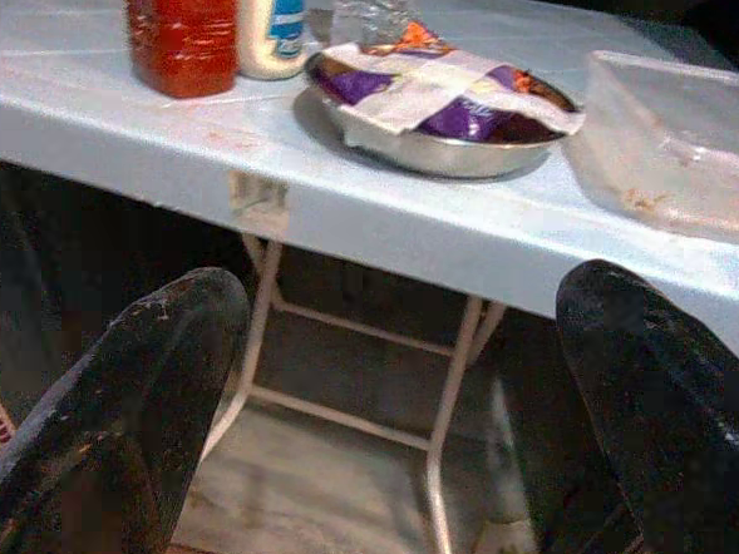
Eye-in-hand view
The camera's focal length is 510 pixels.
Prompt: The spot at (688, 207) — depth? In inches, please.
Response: About 9.8 in

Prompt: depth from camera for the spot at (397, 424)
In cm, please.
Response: About 98.0 cm

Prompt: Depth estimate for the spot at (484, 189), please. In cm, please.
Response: About 26.3 cm

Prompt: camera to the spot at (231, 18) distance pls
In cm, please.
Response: About 29.5 cm

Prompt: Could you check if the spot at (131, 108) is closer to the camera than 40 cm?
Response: Yes

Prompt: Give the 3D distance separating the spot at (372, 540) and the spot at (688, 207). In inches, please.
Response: About 29.2 in

